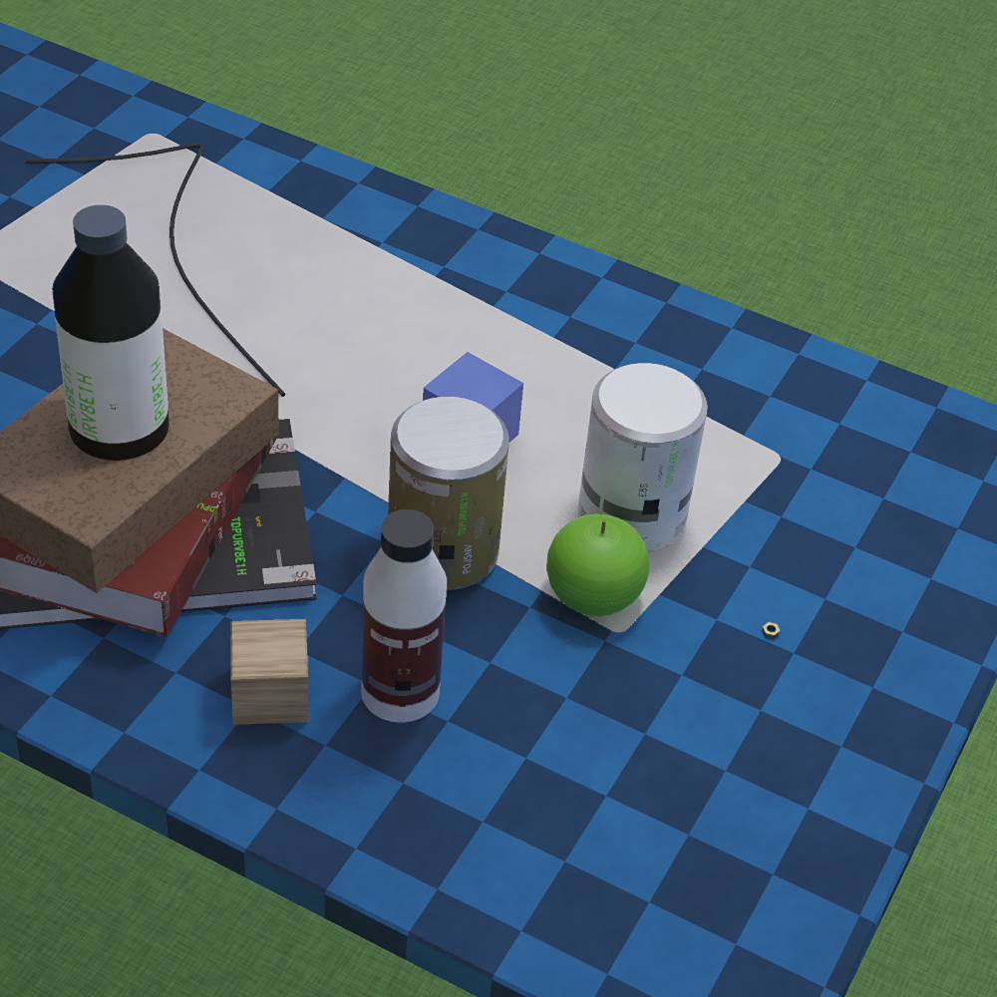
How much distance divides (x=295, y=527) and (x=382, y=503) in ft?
0.231

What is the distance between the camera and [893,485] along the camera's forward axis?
1.417 m

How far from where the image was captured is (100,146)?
1.632 m

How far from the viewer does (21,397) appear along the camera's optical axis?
56.03 inches

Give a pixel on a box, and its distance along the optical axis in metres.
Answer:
[138, 495], 1.239 metres

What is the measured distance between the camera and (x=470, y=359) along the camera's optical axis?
4.613 feet

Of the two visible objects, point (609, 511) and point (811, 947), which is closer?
point (811, 947)

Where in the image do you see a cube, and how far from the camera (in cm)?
[269,671], 120.7 cm

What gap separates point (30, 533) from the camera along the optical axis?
4.067ft

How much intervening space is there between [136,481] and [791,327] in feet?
1.763

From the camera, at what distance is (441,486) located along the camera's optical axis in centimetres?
124.7

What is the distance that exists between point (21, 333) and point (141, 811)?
42.6 cm

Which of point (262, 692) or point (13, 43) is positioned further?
point (13, 43)

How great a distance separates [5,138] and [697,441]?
66.9cm

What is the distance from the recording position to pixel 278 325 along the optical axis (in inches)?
58.75

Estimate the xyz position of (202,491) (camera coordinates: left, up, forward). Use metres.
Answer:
(0.188, 0.005, 1.290)

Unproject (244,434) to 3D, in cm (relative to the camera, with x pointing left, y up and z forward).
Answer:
(16.3, 4.1, 130.3)

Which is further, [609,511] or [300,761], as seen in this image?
[609,511]

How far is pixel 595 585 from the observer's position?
1.273m
